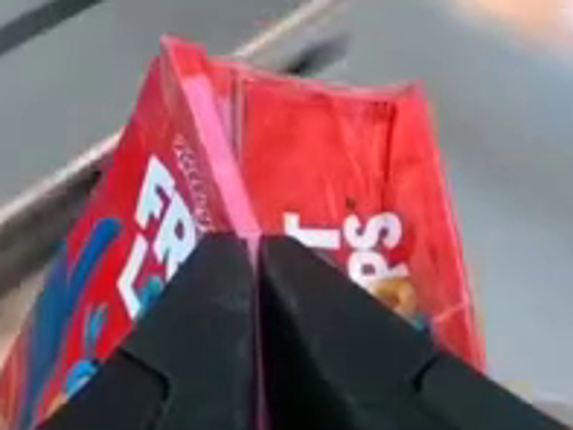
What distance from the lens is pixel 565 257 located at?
43.1cm

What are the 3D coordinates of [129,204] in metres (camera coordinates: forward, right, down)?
(0.130, -0.022, -0.002)

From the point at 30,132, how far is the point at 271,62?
132.2 centimetres

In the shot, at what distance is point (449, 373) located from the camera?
0.075 meters

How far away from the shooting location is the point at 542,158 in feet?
1.427

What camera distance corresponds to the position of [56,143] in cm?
163.8

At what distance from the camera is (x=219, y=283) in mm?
92

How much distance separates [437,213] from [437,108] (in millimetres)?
352

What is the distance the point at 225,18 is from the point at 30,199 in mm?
1541

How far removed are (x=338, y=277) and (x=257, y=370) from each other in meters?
0.012

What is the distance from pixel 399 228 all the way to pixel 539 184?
332 mm

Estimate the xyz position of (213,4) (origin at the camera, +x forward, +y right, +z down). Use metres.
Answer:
(1.923, -0.154, -0.438)

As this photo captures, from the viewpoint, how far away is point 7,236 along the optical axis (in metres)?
0.393

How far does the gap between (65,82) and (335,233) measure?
169.2 cm

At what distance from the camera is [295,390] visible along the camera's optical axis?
0.084m

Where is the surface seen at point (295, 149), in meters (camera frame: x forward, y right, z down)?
(0.127, 0.001, -0.009)

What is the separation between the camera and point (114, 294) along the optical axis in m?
0.128

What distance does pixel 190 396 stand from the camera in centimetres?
6.9
